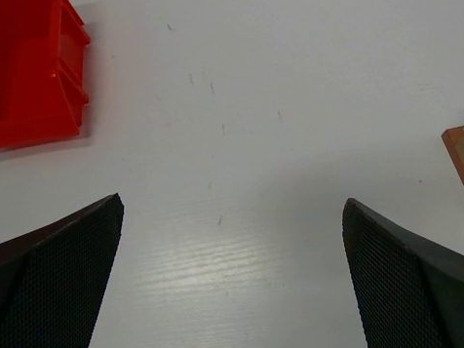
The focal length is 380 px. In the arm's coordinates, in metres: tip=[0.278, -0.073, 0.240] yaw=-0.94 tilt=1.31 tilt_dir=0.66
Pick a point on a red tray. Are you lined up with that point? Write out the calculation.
Red tray: at (11, 86)
Where the gripper would land, going straight down: (260, 278)
Error right in the image ≈ -0.307 m
Error up in the image ≈ 0.224 m
Image right, in the arm's axes = (cos(yaw), sin(yaw)) = (cos(-0.94), sin(-0.94)) = (0.590, -0.808)
Image up, in the arm's axes = (-sin(yaw), cos(yaw)) = (0.808, 0.590)
Move = error right × image right + error up × image up = -0.307 × (0.590, -0.808) + 0.224 × (0.808, 0.590) = (0.000, 0.380) m
Goal = tip + move = (0.278, -0.073) + (0.000, 0.380) = (0.278, 0.307) m
Distance to move = √(0.000² + 0.380²) = 0.380 m
Lined up (within 0.02 m)? 0.380 ≥ 0.02, so no
